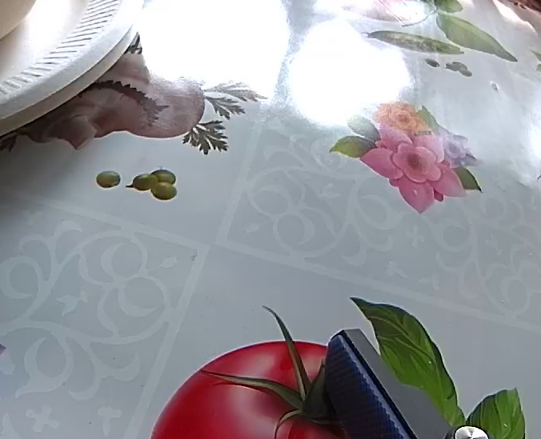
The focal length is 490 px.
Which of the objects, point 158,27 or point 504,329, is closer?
point 504,329

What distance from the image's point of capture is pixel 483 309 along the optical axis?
0.145 metres

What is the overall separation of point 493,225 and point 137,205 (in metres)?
0.125

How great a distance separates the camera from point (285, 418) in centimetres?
11.5

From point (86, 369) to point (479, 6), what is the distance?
0.316 m

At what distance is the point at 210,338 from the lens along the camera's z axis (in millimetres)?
125

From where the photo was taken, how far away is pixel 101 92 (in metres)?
0.177

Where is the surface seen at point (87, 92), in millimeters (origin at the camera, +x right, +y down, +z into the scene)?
(-69, -49, 176)

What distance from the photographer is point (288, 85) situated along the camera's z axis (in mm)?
195

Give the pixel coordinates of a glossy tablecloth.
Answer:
(312, 157)

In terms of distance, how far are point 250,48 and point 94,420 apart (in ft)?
0.541

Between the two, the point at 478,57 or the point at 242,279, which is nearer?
the point at 242,279

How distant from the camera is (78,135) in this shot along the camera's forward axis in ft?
0.528

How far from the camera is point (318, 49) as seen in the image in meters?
0.216

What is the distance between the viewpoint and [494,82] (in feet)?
0.754

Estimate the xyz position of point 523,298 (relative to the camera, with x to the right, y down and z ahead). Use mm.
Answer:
(88, 26, 151)

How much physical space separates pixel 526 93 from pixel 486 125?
0.179 ft

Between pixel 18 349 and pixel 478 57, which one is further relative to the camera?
pixel 478 57
